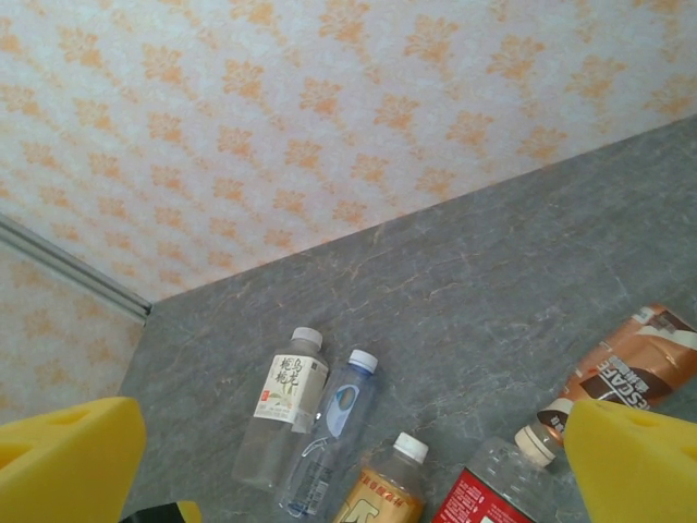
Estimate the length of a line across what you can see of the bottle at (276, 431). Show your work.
True size ~ 19.2 cm
Endpoints: (256, 487), (315, 330)
Size in pixels = sqrt((315 - 256)**2 + (487 - 330)**2) = 168 px
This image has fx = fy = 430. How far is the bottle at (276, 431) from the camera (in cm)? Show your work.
Depth = focal length * true size / size in pixels = 430 * 19.2 / 168 = 49.1 cm
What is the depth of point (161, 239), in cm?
76.3
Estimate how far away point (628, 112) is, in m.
0.49
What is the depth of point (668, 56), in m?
0.44
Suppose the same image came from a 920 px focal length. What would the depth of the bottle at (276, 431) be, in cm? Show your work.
Depth = focal length * true size / size in pixels = 920 * 19.2 / 168 = 105.1 cm
